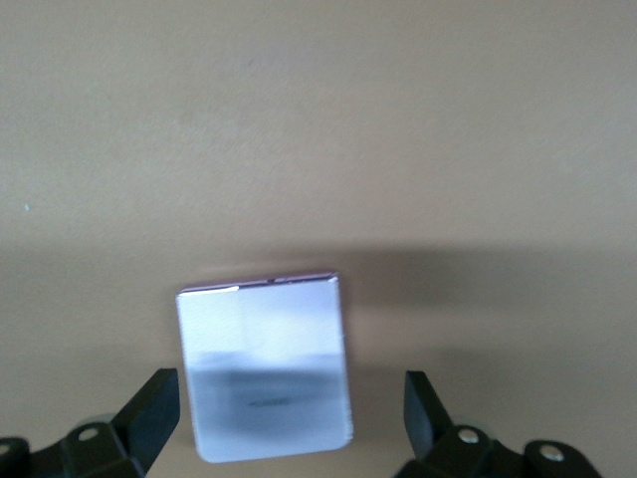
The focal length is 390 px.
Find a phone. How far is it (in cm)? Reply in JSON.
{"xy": [264, 343], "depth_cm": 17.1}
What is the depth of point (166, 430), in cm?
14.0
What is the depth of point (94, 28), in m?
0.176
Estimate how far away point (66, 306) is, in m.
0.187
